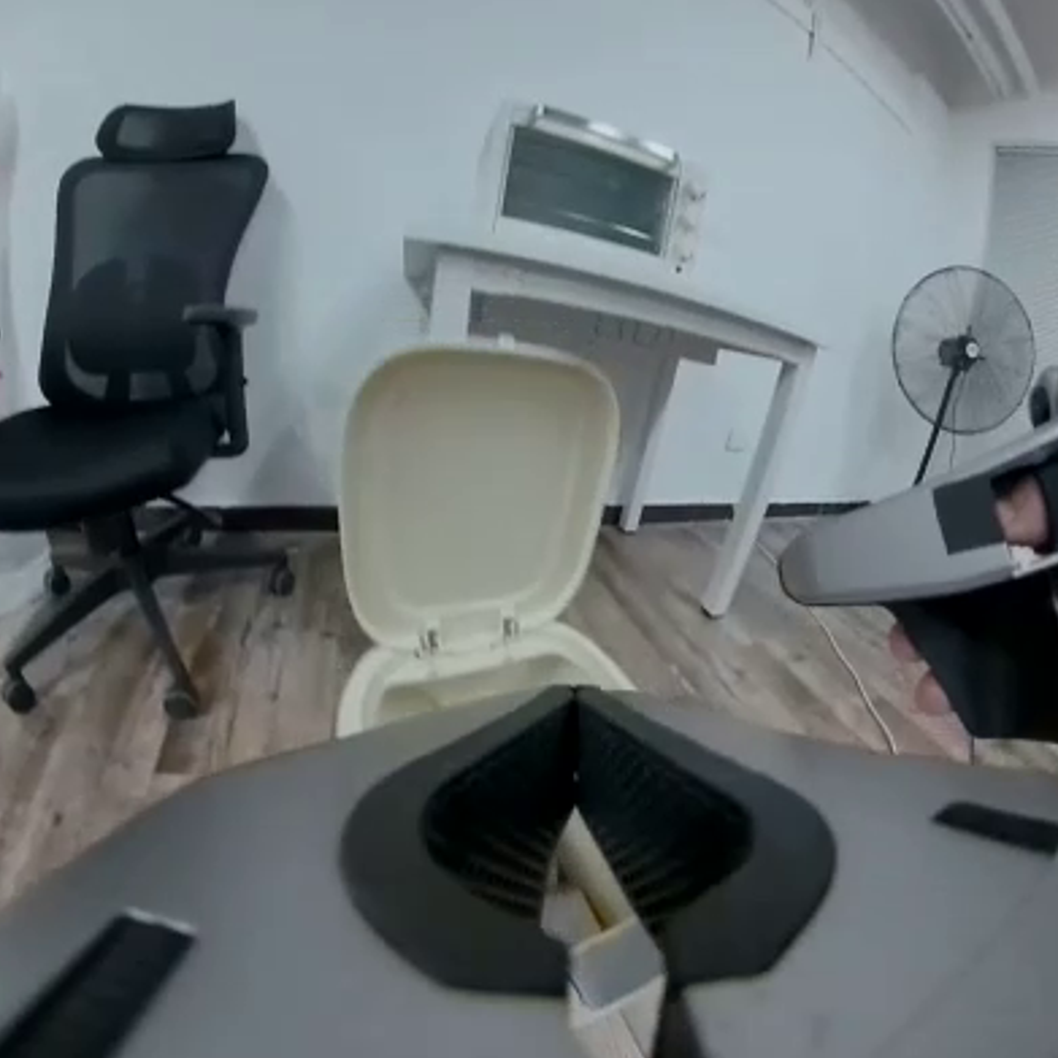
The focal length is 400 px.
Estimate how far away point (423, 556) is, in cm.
27.6
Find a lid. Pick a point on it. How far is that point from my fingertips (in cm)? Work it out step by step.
Where the fingertips would meet: pixel (590, 678), depth: about 11.0 cm
Lid: pixel (477, 464), depth: about 26.1 cm
Forward = object depth - fingertip depth = 26.1 - 11.0 = 15.1 cm
Right of the fingertips: about -6.4 cm
Down from the fingertips: about -7.1 cm
Total distance = sqrt(forward^2 + right^2 + down^2) = sqrt(15.1^2 + (-6.4)^2 + (-7.1)^2) = 17.9 cm
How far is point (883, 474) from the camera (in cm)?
210.4
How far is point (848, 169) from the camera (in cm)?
120.2
